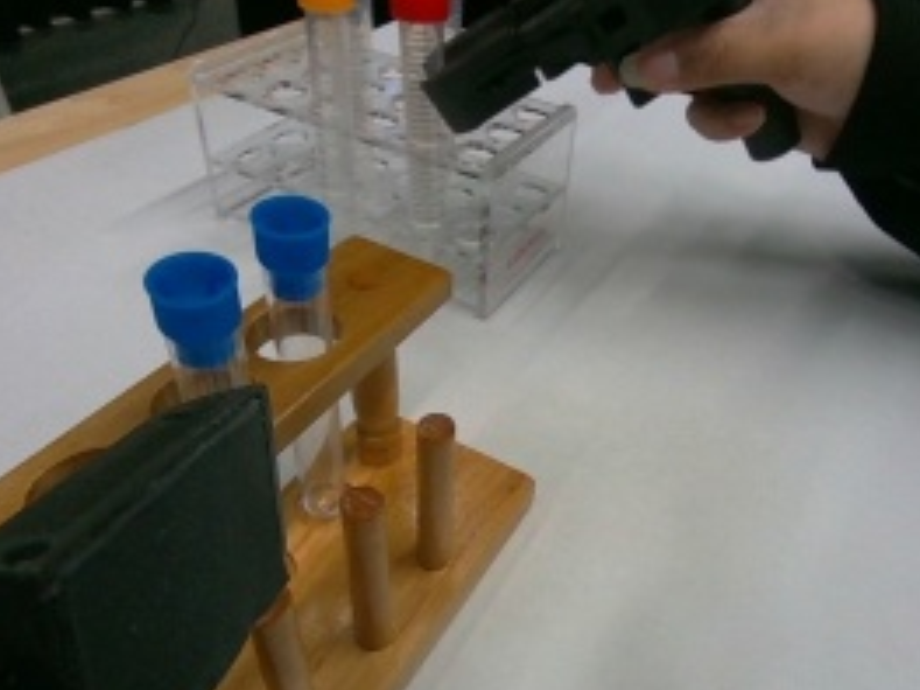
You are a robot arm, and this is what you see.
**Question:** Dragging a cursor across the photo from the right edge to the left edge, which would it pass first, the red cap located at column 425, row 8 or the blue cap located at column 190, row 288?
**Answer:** the red cap

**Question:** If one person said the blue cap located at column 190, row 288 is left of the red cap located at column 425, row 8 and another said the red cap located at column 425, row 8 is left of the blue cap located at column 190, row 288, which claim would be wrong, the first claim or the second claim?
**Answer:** the second claim

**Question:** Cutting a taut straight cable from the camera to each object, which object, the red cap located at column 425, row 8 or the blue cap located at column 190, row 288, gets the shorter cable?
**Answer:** the blue cap

